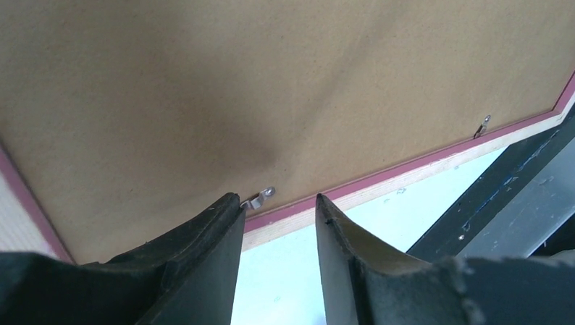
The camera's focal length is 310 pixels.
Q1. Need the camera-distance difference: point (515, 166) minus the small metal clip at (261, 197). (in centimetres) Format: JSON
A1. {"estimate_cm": 19.2}

